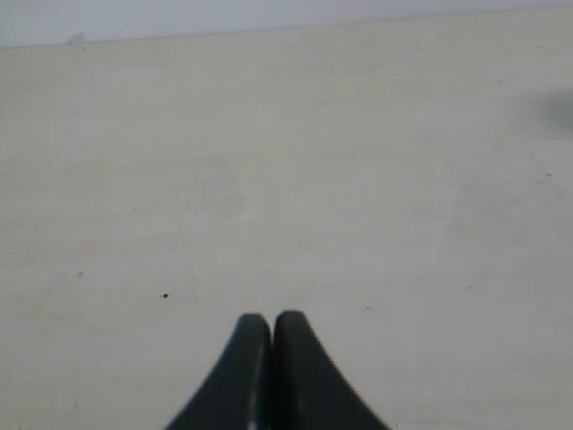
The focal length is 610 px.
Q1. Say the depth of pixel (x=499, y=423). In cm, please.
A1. 28.7 centimeters

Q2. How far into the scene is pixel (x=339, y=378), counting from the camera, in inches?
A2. 3.6 inches

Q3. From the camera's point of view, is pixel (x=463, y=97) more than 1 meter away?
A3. nope

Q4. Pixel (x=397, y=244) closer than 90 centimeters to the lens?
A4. yep

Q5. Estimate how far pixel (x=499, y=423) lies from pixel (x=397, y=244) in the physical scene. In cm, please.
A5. 12.7 centimeters

